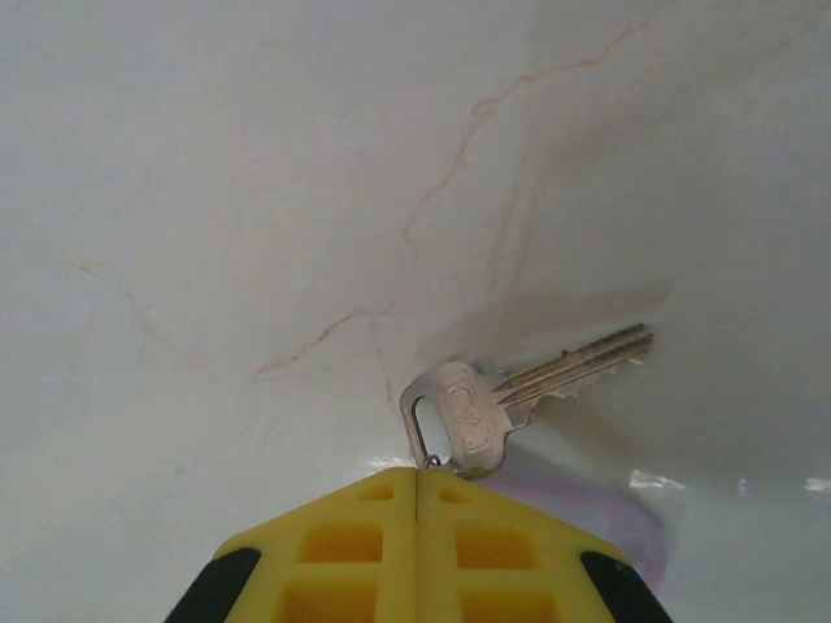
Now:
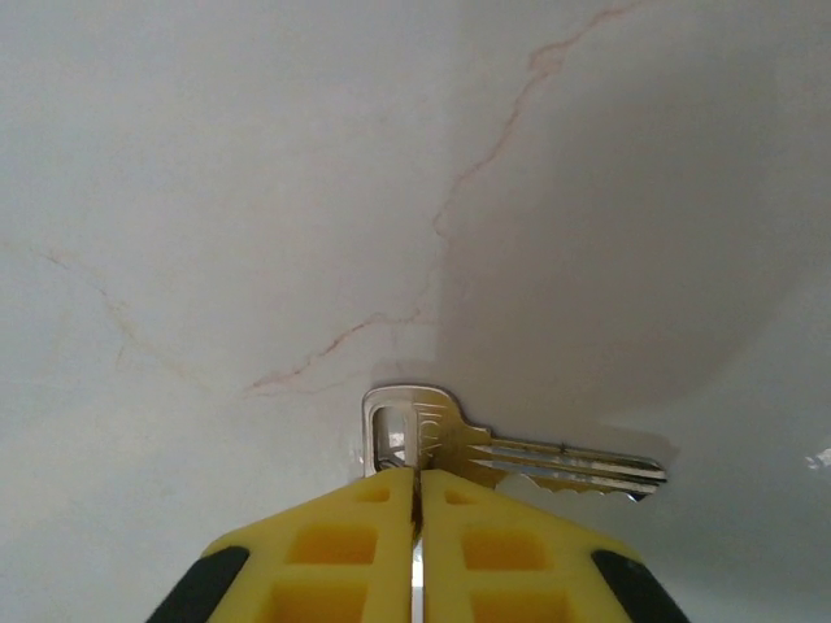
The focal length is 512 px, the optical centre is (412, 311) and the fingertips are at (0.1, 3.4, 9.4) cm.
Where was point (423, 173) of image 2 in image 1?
[396, 194]
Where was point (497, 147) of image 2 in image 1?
[451, 174]
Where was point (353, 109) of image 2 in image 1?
[340, 143]
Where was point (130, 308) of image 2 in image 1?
[152, 309]
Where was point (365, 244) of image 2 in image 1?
[349, 252]
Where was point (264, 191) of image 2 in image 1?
[266, 209]
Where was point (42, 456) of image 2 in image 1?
[69, 447]
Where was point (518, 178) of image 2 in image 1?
[468, 198]
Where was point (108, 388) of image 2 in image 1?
[131, 381]
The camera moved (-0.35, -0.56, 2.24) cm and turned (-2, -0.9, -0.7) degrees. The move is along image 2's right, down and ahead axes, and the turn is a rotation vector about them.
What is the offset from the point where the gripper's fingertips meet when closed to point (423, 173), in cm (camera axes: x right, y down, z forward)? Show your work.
In image 1: (396, 194)
Lens distortion: small
Corrected for the turn = (396, 194) rotated by (2, 0.9, 0.7) degrees = (405, 175)
Parallax in x = 405 − 423 = -18 px
Pixels from centre = 405 − 412 = -7 px
Depth = (focal length × move right − pixels from centre × move ahead) ÷ parallax = (512 × (-0.35) − (-7) × 2.24) ÷ (-18) = (-179.2 − (-15.68)) ÷ (-18) = -163.52 ÷ (-18) = 9.1 cm
Right of the camera = (x − centre x) × depth ÷ focal length = (423 − 412) × 9.1 ÷ 512 = 0.2 cm
Down from the camera = (y − centre y) × depth ÷ focal length = (173 − 311) × 9.1 ÷ 512 = -2.5 cm
Offset = (right, down, depth) − fingertips = (0.2, -2.5, 9.1) − (0.1, 3.4, 9.4) = (0.1, -5.9, -0.3) cm
Between the fingers? no
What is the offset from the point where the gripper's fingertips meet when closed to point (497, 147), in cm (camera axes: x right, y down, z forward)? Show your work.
In image 1: (451, 174)
Lens distortion: small
Corrected for the turn = (451, 174) rotated by (2, 0.9, 0.7) degrees = (461, 155)
Parallax in x = 461 − 497 = -36 px
Pixels from centre = 461 − 412 = 49 px
Depth = (focal length × move right − pixels from centre × move ahead) ÷ parallax = (512 × (-0.35) − 49 × 2.24) ÷ (-36) = (-179.2 − 109.76) ÷ (-36) = -288.96 ÷ (-36) = 8.0 cm
Right of the camera = (x − centre x) × depth ÷ focal length = (497 − 412) × 8.0 ÷ 512 = 1.3 cm
Down from the camera = (y − centre y) × depth ÷ focal length = (147 − 311) × 8.0 ÷ 512 = -2.6 cm
Offset = (right, down, depth) − fingertips = (1.3, -2.6, 8.0) − (0.1, 3.4, 9.4) = (1.2, -6.0, -1.4) cm
Between the fingers? no
